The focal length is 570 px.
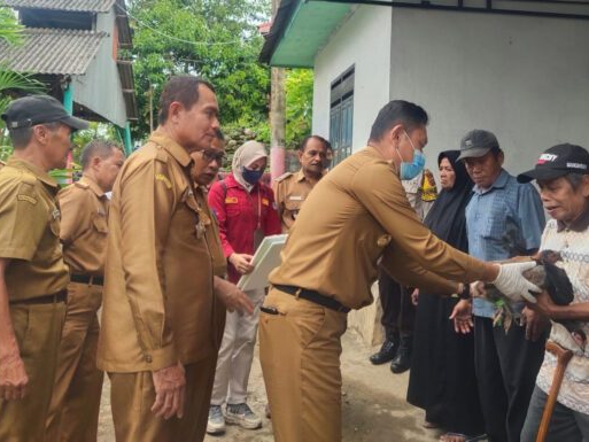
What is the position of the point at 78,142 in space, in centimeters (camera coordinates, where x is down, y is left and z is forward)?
(-155, 427, 1163)

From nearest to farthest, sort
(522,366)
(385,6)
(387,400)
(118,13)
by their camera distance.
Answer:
(522,366)
(387,400)
(385,6)
(118,13)

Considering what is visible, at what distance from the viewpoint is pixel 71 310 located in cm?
353

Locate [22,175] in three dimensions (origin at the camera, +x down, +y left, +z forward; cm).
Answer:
(-21, 125, 272)

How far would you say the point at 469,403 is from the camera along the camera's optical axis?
3819 mm

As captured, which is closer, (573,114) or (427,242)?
(427,242)

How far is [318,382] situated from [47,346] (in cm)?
136

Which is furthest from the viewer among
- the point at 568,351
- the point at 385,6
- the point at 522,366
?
the point at 385,6

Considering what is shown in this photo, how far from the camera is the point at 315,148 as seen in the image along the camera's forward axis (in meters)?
4.92

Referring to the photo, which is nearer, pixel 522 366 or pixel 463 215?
pixel 522 366

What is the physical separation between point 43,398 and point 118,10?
17.9 m

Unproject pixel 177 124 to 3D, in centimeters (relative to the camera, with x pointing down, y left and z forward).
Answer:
(-41, 50, 247)

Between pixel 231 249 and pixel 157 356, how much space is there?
211 cm

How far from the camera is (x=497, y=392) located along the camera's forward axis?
11.4 ft

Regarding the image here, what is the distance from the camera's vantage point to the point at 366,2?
533cm

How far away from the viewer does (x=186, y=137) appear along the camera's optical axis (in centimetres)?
248

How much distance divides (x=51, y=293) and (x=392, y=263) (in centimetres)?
165

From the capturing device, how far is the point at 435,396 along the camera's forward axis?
13.0 ft

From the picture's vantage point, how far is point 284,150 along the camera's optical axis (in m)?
11.4

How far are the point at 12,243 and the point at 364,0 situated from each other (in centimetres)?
394

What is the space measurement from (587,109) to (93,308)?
495cm

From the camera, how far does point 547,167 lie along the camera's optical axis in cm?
235
